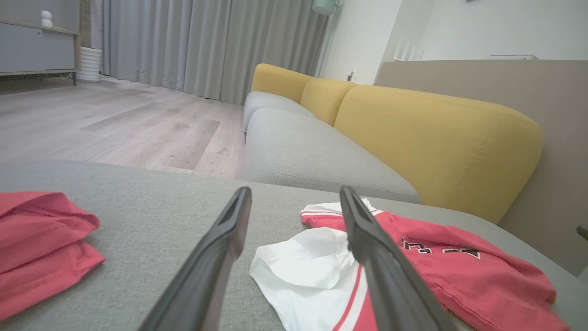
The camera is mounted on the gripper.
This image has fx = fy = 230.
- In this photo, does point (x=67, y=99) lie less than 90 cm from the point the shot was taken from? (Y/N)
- N
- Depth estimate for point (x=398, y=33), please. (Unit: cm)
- 167.3 cm
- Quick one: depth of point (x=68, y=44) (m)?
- 1.884 m
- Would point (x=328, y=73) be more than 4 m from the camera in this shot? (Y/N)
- N
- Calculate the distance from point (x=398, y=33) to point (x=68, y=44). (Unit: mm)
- 2827 mm
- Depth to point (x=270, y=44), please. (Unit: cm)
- 320.6 cm
